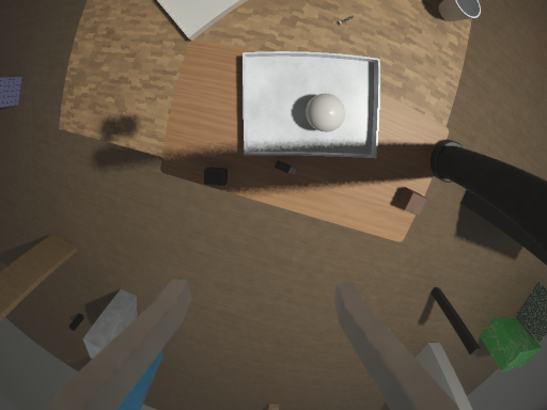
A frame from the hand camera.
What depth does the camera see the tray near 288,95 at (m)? About 0.415 m
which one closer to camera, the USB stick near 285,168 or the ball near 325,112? The ball
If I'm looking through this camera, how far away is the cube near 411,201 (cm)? About 43.7 cm
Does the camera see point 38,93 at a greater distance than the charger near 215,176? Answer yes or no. Yes
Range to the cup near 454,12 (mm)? About 284 mm
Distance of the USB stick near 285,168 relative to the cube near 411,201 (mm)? About 256 mm
